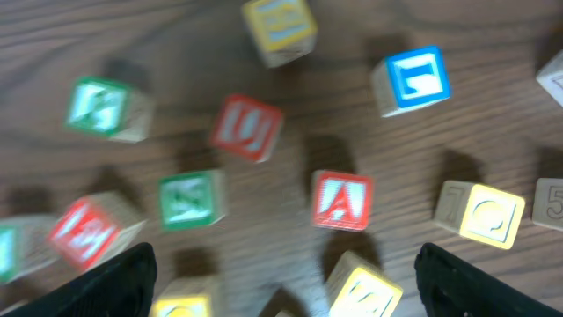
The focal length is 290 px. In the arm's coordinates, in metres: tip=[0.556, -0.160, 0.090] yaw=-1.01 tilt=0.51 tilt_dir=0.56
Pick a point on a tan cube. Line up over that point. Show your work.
Tan cube: at (548, 202)
Spot straight below the gripper: (281, 218)
Gap right in the picture ≈ 0.163 m
Gap up in the picture ≈ 0.013 m
Picture right, in the arm's axes = (cos(yaw), sin(yaw)) = (cos(-1.01), sin(-1.01)) = (0.532, -0.847)
Picture up, in the arm's axes = (-sin(yaw), cos(yaw)) = (0.847, 0.532)
Move = gap right × picture right + gap up × picture up = 0.163 × (0.532, -0.847) + 0.013 × (0.847, 0.532) = (0.098, -0.131) m
Goal = tip + move = (0.556, -0.160) + (0.098, -0.131) = (0.654, -0.291) m
Distance to move = √(0.098² + (-0.131)²) = 0.164 m
Lined up before the move (within 0.02 m)? 0.164 ≥ 0.02, so no
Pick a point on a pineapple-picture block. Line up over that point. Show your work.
Pineapple-picture block: at (110, 109)
Spot straight below the gripper: (281, 218)
Gap right in the picture ≈ -0.096 m
Gap up in the picture ≈ 0.064 m
Picture right, in the arm's axes = (cos(yaw), sin(yaw)) = (cos(-1.01), sin(-1.01)) = (0.532, -0.847)
Picture up, in the arm's axes = (-sin(yaw), cos(yaw)) = (0.847, 0.532)
Move = gap right × picture right + gap up × picture up = -0.096 × (0.532, -0.847) + 0.064 × (0.847, 0.532) = (0.003, 0.115) m
Goal = tip + move = (0.556, -0.160) + (0.003, 0.115) = (0.559, -0.045) m
Distance to move = √(0.003² + 0.115²) = 0.115 m
Lined up before the move (within 0.02 m)? 0.115 ≥ 0.02, so no
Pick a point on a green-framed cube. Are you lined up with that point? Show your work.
Green-framed cube: at (192, 190)
Spot straight below the gripper: (281, 218)
Gap right in the picture ≈ -0.049 m
Gap up in the picture ≈ 0.019 m
Picture right, in the arm's axes = (cos(yaw), sin(yaw)) = (cos(-1.01), sin(-1.01)) = (0.532, -0.847)
Picture up, in the arm's axes = (-sin(yaw), cos(yaw)) = (0.847, 0.532)
Move = gap right × picture right + gap up × picture up = -0.049 × (0.532, -0.847) + 0.019 × (0.847, 0.532) = (-0.010, 0.052) m
Goal = tip + move = (0.556, -0.160) + (-0.010, 0.052) = (0.546, -0.108) m
Distance to move = √((-0.010)² + 0.052²) = 0.053 m
Lined up (within 0.02 m)? 0.053 ≥ 0.02, so no
